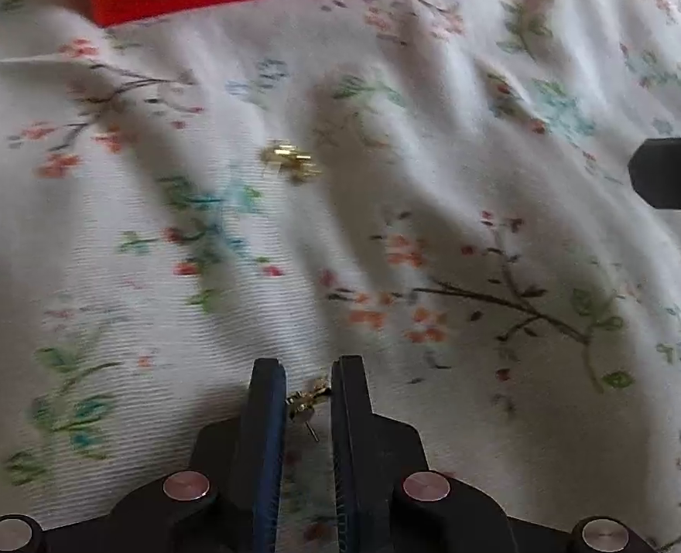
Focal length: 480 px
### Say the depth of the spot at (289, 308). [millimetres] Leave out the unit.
136

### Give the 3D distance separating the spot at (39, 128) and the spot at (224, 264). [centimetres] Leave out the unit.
7.0

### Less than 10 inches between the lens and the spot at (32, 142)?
Yes.

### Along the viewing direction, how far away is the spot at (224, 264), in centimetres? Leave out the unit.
13.8

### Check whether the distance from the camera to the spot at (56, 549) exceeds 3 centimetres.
Yes.

